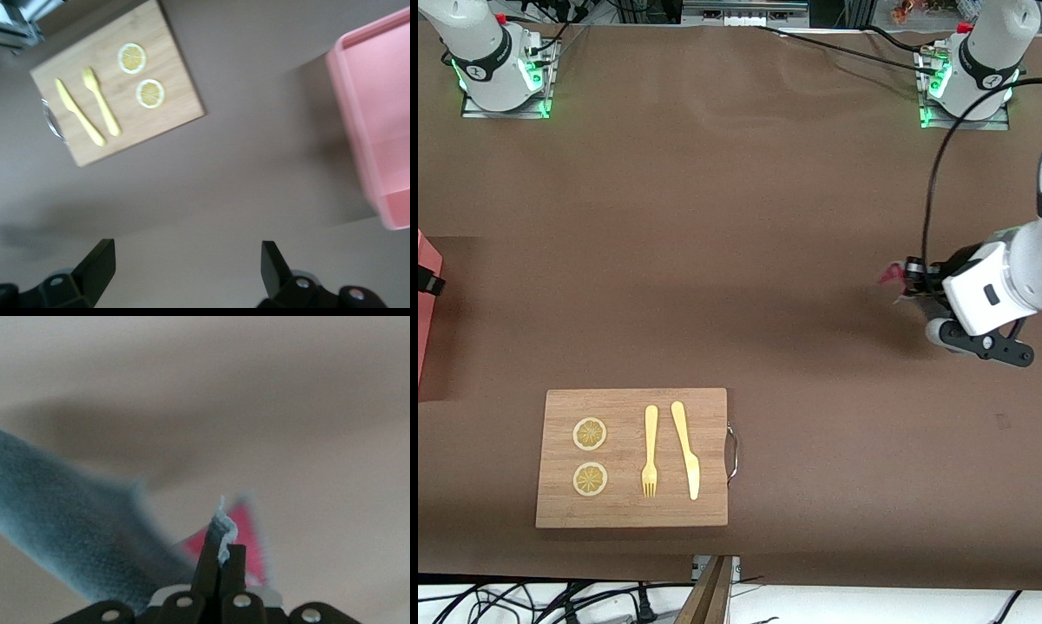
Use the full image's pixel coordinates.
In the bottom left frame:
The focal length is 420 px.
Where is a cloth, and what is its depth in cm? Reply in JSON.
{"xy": [41, 509], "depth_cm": 20.4}
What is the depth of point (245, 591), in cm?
12.2
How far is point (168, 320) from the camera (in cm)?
44.3
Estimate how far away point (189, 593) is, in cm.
12.1
